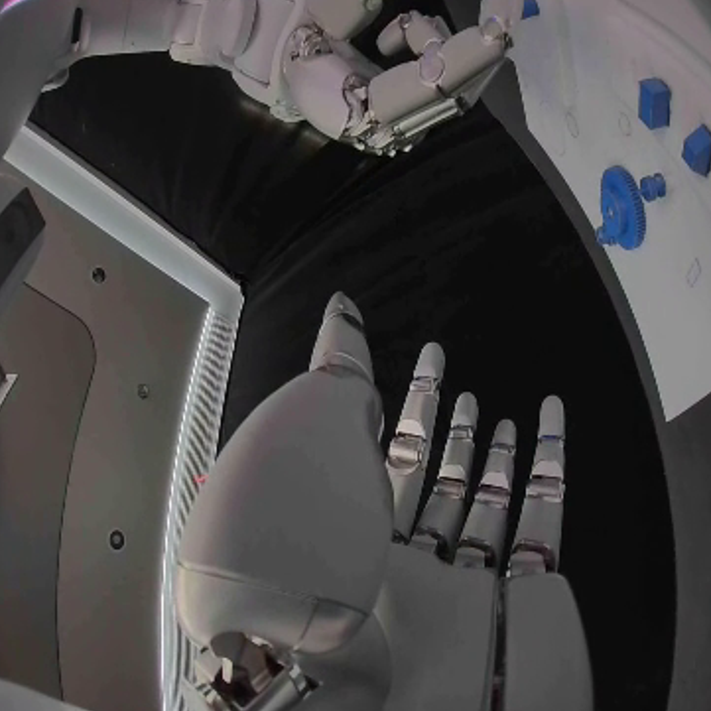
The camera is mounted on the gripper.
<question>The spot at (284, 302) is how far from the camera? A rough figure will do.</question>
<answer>127 centimetres.</answer>
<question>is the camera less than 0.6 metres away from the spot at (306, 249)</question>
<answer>Nope.</answer>
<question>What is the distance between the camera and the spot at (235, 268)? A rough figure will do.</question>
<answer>162 centimetres.</answer>
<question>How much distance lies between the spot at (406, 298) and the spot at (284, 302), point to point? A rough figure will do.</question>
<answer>69 centimetres.</answer>
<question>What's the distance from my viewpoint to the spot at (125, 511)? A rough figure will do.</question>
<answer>94 centimetres.</answer>
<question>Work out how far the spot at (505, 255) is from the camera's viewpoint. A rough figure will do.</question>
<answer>64 centimetres.</answer>
